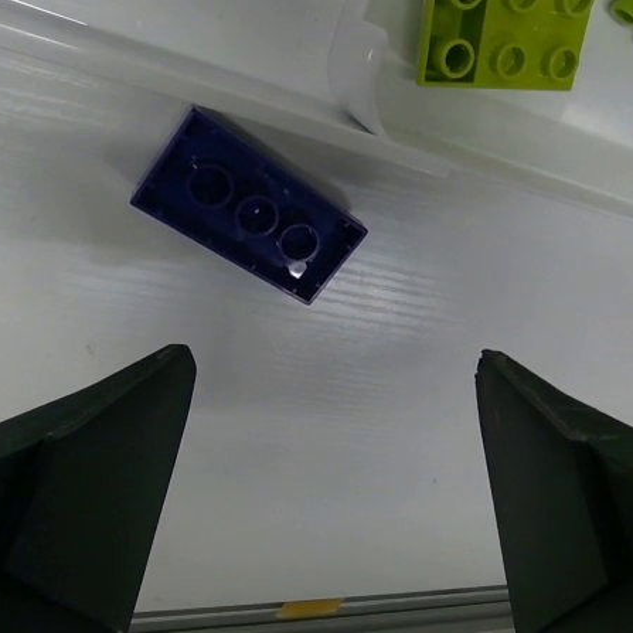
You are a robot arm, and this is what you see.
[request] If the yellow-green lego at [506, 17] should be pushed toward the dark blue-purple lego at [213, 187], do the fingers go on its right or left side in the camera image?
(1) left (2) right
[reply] 2
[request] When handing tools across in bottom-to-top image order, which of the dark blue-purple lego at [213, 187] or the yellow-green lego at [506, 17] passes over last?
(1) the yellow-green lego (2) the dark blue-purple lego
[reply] 1
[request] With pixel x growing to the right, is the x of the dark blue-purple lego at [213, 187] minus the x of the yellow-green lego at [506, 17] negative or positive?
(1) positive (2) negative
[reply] 2
